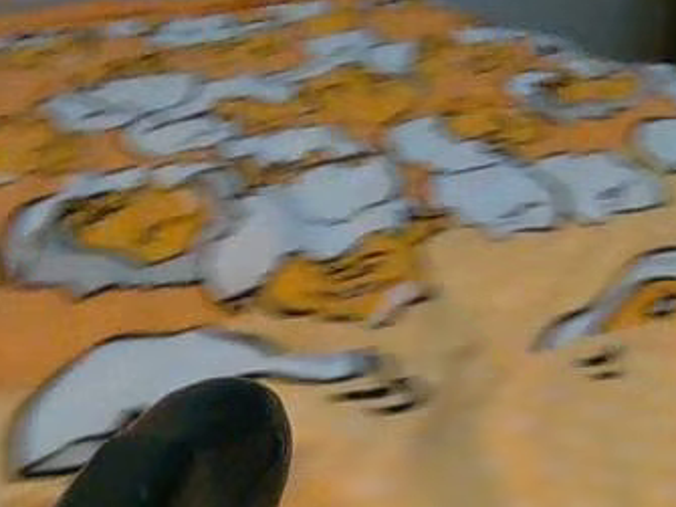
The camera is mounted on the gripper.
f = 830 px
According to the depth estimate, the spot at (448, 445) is thirty-four centimetres from the camera.
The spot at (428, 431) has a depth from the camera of thirty-four centimetres.
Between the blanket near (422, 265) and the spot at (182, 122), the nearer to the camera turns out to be the blanket near (422, 265).
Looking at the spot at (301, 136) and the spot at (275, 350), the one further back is the spot at (301, 136).
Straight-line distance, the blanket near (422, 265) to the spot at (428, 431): twenty-three centimetres.
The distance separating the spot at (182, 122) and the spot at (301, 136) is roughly twelve centimetres.
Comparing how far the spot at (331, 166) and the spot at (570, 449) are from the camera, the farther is the spot at (331, 166).
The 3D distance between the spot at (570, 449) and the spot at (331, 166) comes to forty-one centimetres.
